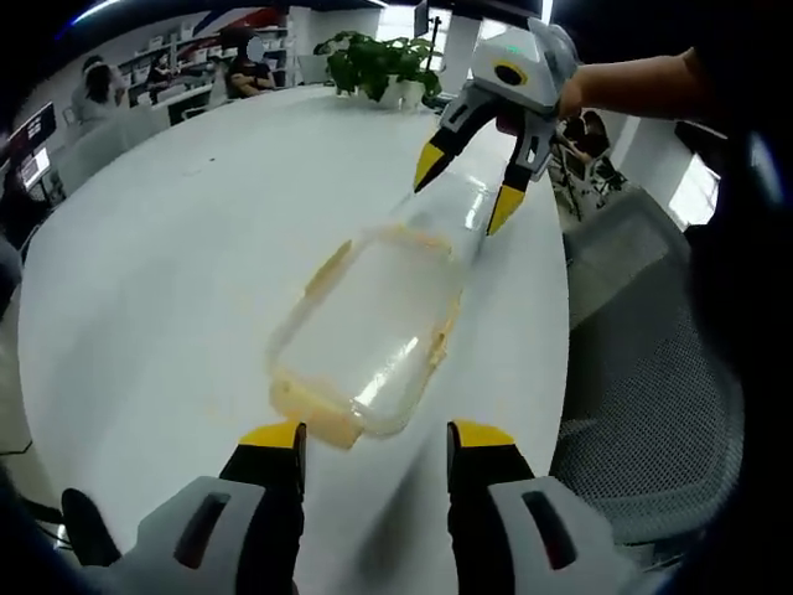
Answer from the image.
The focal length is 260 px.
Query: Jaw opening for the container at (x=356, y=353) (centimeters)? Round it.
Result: 12
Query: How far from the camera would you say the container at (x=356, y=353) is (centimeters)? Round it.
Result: 18
